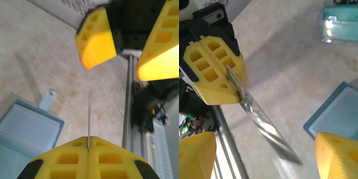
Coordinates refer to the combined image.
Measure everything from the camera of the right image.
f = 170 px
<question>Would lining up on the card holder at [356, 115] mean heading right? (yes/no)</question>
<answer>Yes.</answer>
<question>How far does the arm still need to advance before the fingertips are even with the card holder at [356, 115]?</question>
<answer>12.7 cm.</answer>
